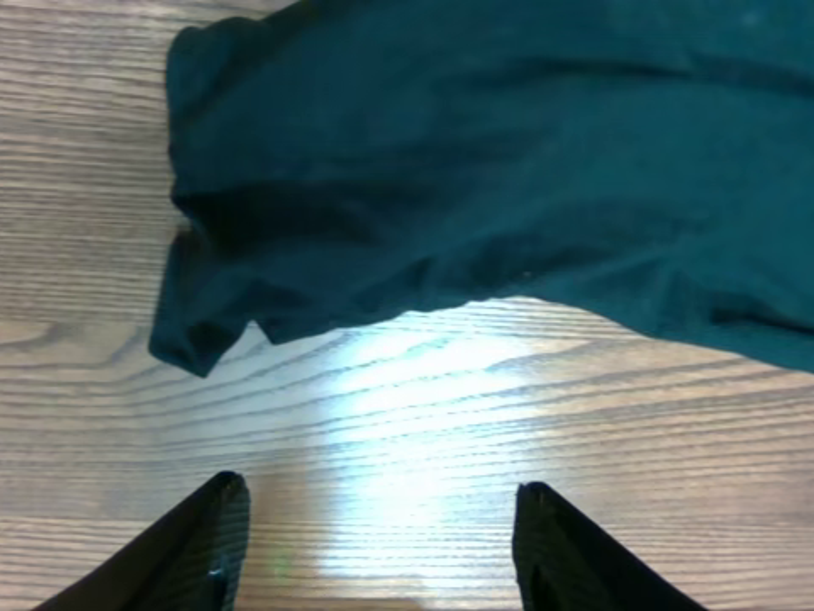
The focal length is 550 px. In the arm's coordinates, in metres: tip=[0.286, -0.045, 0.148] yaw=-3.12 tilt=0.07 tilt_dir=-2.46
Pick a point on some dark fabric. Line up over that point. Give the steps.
Dark fabric: pixel (641, 162)
Spot straight below the gripper: (365, 240)
Gap right in the picture ~ 0.118 m
Gap up in the picture ~ 0.031 m
Picture right, in the arm's axes = (cos(yaw), sin(yaw)) = (cos(-3.12), sin(-3.12)) = (-1.000, -0.022)
Picture up, in the arm's axes = (-sin(yaw), cos(yaw)) = (0.022, -1.000)
Move = gap right * picture right + gap up * picture up = 0.118 * (-1.000, -0.022) + 0.031 * (0.022, -1.000) = (-0.117, -0.034) m
New position = tip + move = (0.286, -0.045) + (-0.117, -0.034) = (0.169, -0.079) m
Length of the move = sqrt((-0.117)**2 + (-0.034)**2) = 0.122 m
Lined up before the move (within 0.02 m)? 0.122 >= 0.02, so no
